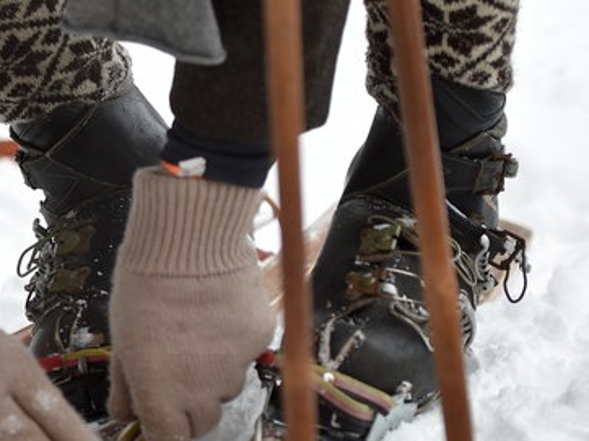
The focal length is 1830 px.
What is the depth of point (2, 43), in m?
1.428
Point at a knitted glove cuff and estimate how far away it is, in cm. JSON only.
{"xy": [187, 227], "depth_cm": 119.6}
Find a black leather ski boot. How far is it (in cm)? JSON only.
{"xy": [391, 257], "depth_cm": 134.9}
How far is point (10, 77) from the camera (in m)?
1.436
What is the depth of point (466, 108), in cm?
138.6
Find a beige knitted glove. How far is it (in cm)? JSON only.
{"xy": [186, 308], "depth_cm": 120.2}
